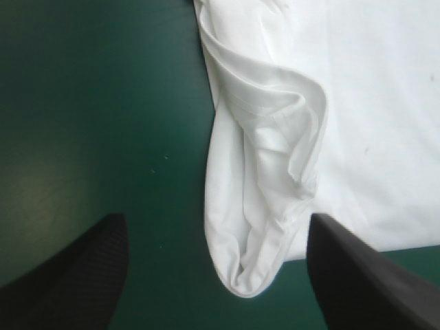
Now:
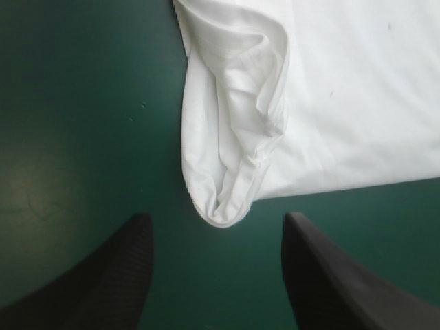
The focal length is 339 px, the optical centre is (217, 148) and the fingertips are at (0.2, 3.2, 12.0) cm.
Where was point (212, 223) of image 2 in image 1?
[235, 293]
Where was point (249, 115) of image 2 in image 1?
[279, 175]
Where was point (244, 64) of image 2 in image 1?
[276, 123]
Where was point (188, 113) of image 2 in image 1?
[213, 168]
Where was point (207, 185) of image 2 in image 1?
[231, 248]
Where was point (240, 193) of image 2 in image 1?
[266, 261]
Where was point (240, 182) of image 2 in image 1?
[266, 248]
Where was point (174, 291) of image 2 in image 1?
out of view
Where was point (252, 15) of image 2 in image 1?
[289, 75]
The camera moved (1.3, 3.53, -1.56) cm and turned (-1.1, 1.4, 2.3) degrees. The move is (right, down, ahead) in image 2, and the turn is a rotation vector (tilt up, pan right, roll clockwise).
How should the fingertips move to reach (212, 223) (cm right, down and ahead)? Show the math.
In image 1: (235, 293)
Lens distortion: small
Without the rotation = (235, 293) rotated by (1.1, -1.4, -2.3) degrees = (232, 285)
Shift in y = 285 - 223 = 62 px
Pixels from centre = 285 - 148 = 137 px
Depth = (focal length * move down - pixels from centre * move ahead) / shift = (339 * 3.53 - 137 * (-1.56)) / 62 = (1196.67 - (-213.72)) / 62 = 1410.39 / 62 = 22.7 cm
Right of the camera = (x - centre x) * depth / focal length = (212 - 217) * 22.7 / 339 = -0.3 cm
Down from the camera = (y - centre y) * depth / focal length = (223 - 148) * 22.7 / 339 = 5.0 cm
From the fingertips = (right, down, depth) - fingertips = (-0.3, 5.0, 22.7) - (0.2, 3.2, 12.0) = (-0.5, 1.8, 10.7) cm
Between the fingers? no
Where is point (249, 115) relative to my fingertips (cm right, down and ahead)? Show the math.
In image 1: (279, 175)
Lens distortion: small
Without the rotation = (279, 175) rotated by (1.1, -1.4, -2.3) degrees = (271, 166)
Shift in y = 166 - 115 = 51 px
Pixels from centre = 166 - 148 = 18 px
Depth = (focal length * move down - pixels from centre * move ahead) / shift = (339 * 3.53 - 18 * (-1.56)) / 51 = (1196.67 - (-28.08)) / 51 = 1224.75 / 51 = 24.0 cm
Right of the camera = (x - centre x) * depth / focal length = (249 - 217) * 24.0 / 339 = 2.3 cm
Down from the camera = (y - centre y) * depth / focal length = (115 - 148) * 24.0 / 339 = -2.3 cm
From the fingertips = (right, down, depth) - fingertips = (2.3, -2.3, 24.0) - (0.2, 3.2, 12.0) = (2.1, -5.5, 12.0) cm
Between the fingers? no
